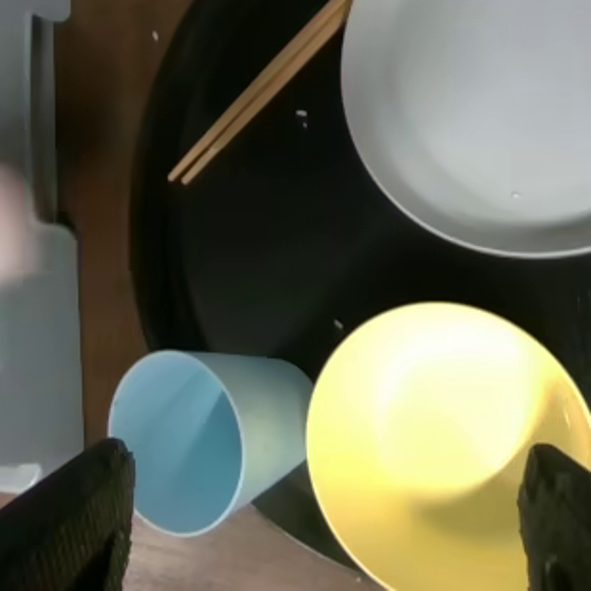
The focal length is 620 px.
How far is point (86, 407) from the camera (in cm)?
41.5
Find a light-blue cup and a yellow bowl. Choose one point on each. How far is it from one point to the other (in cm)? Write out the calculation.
Light-blue cup: at (185, 448), depth ≈ 29.7 cm
Yellow bowl: at (452, 439), depth ≈ 28.3 cm
Difference in the image plane ≈ 12.6 cm
Depth difference = 29.7 - 28.3 = 1.4 cm
Total distance = √(difference in the image plane² + depth difference²) = √(12.6² + 1.4²) = 12.7 cm
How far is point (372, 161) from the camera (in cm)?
29.8
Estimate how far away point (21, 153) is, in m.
0.403
